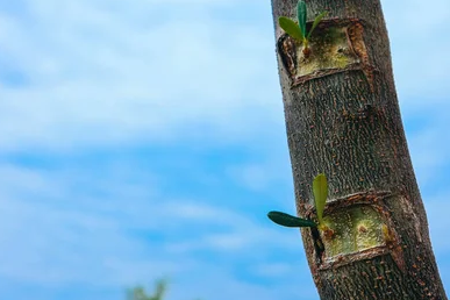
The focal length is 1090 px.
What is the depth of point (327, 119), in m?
0.37
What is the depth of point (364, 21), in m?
0.39
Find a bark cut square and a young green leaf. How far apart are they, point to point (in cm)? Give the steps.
Bark cut square: at (326, 51), depth ≈ 38.2 cm
Young green leaf: at (320, 194), depth ≈ 35.6 cm
Offset in the image plane ≈ 5.0 cm
Depth offset = 38.2 - 35.6 = 2.6 cm
Total distance = √(offset in the image plane² + depth offset²) = √(5.0² + 2.6²) = 5.6 cm
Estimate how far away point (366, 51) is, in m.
0.38
